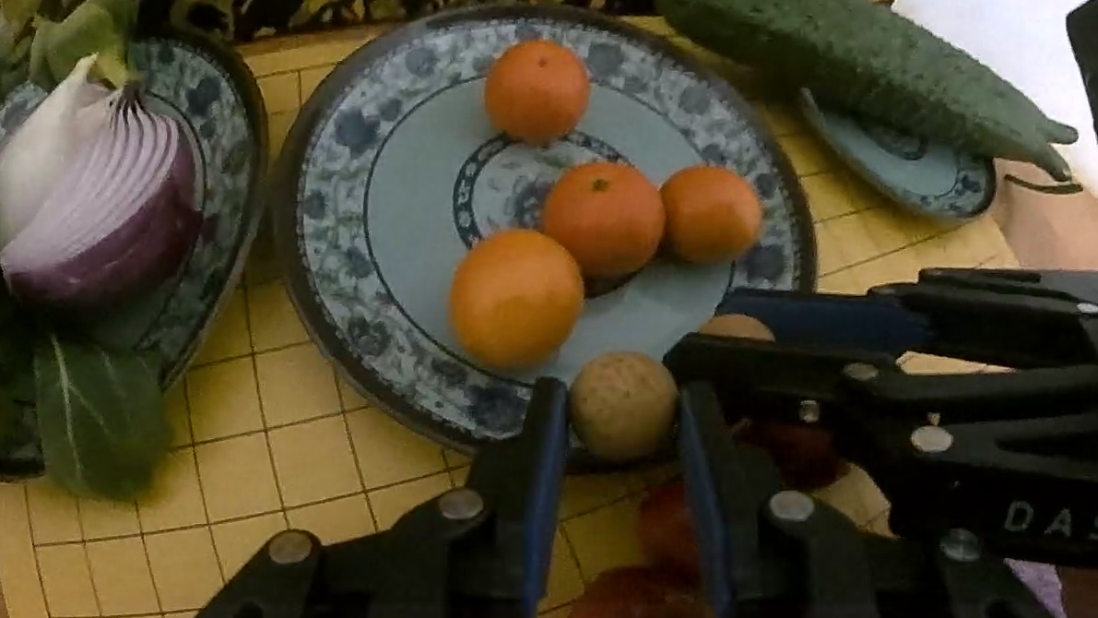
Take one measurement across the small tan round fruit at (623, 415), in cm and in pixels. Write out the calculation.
Physical size ≈ 2.5 cm
Endpoints: (623, 351), (623, 462)
Size in pixels = 462 − 351 = 111 px
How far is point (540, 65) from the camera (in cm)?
17.1
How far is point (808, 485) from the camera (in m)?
0.147
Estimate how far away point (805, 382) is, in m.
0.113
